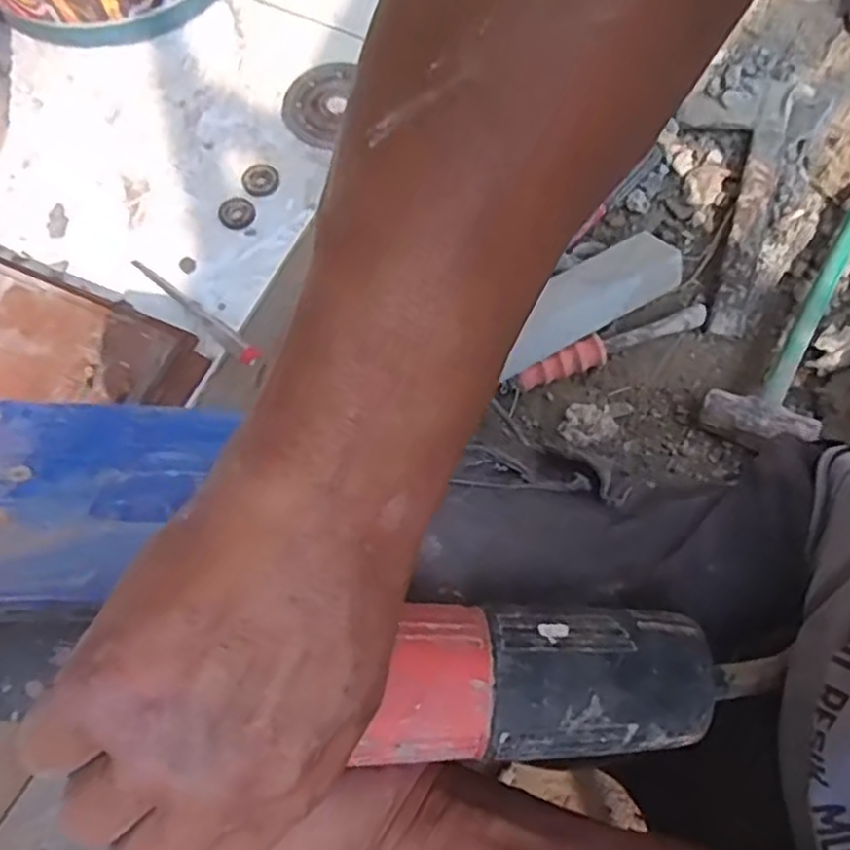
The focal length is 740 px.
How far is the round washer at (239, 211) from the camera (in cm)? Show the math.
Endpoints: (217, 213), (255, 213)
Physical size ≈ 3.2 cm
Size in pixels = 255 − 217 = 38 px
Distance = focal length × physical size / size in pixels = 740 × 3.2 / 38 = 62.3 cm
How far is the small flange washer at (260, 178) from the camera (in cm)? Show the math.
Endpoints: (241, 180), (280, 180)
Physical size ≈ 3.3 cm
Size in pixels = 280 − 241 = 39 px
Distance = focal length × physical size / size in pixels = 740 × 3.3 / 39 = 62.6 cm
